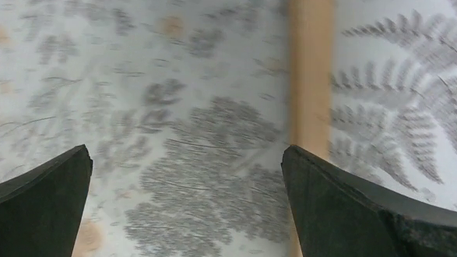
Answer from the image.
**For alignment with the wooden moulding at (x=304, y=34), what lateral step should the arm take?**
My estimate is 6.4 cm to the right.

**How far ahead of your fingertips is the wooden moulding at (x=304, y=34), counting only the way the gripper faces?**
Something like 6.6 cm.

